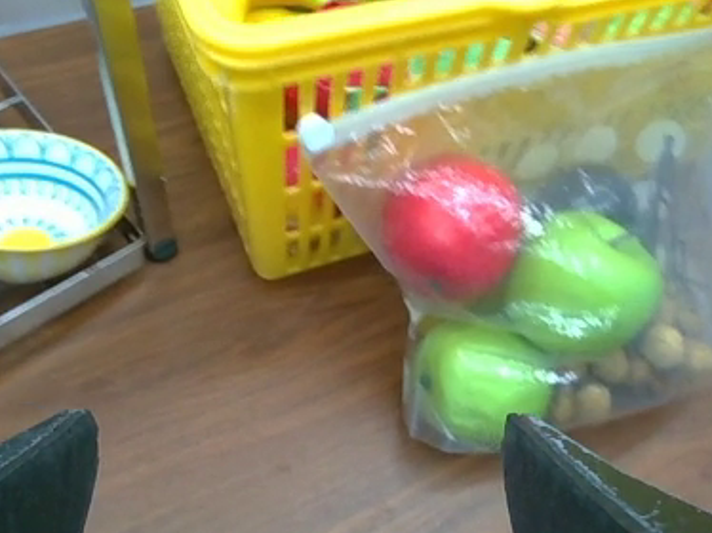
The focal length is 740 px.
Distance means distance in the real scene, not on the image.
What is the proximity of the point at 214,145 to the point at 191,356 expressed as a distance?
13.4 centimetres

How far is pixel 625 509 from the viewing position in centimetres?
9.4

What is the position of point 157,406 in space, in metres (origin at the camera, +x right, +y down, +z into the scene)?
(-0.123, 0.087, 0.451)

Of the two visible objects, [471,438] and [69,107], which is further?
[69,107]

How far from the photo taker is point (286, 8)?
0.549 meters

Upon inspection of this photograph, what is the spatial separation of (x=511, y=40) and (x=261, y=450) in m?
0.268

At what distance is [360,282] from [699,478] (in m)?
0.252

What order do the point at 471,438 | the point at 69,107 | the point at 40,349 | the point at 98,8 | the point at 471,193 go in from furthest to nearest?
the point at 69,107
the point at 40,349
the point at 471,438
the point at 471,193
the point at 98,8

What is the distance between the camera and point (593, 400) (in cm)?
41.1

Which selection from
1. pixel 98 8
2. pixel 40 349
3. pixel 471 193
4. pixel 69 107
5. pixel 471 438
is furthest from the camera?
pixel 69 107

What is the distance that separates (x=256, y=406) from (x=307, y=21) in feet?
0.821

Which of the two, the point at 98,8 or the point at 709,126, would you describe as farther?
the point at 709,126

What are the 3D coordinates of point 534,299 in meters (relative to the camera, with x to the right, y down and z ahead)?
(0.092, 0.018, 0.387)

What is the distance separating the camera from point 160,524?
414 mm

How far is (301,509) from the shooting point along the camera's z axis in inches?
16.83

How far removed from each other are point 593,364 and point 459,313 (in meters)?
0.076

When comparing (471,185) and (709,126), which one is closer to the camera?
(471,185)

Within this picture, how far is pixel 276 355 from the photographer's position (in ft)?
1.572

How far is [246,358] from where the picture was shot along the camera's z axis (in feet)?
1.558

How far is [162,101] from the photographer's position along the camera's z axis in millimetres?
583

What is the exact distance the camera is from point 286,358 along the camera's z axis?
47.8 cm

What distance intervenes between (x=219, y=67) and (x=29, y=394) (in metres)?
0.263

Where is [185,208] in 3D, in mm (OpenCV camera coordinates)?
(-122, -41, 532)
